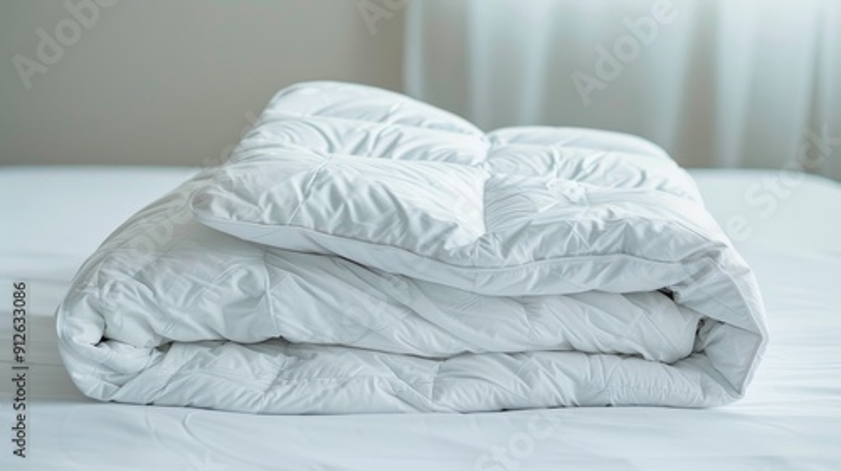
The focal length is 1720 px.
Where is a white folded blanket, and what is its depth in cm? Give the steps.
Location: (416, 275)
Endpoints: (78, 275), (749, 269)
Size in the image = √((749 − 78)² + (275 − 269)²) = 671 px
True size ≈ 58.0 cm
Distance = focal length × true size / size in the image = 1720 × 58.0 / 671 = 148.7 cm
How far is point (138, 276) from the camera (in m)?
1.483
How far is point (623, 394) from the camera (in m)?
1.487
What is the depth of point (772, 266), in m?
1.917
